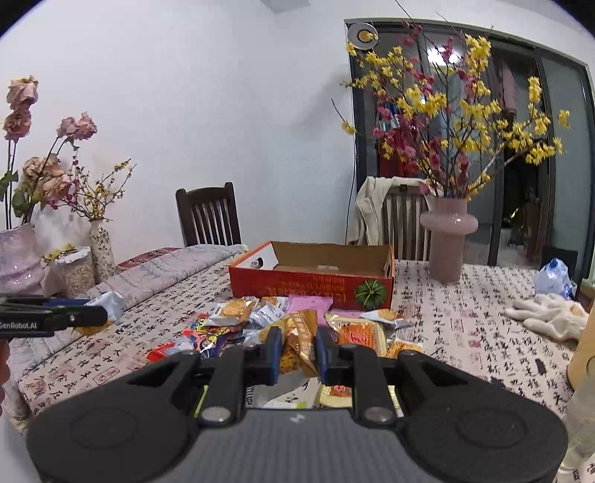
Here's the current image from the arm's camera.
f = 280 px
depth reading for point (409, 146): 537 mm
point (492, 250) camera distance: 1813 mm
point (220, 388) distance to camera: 65 mm
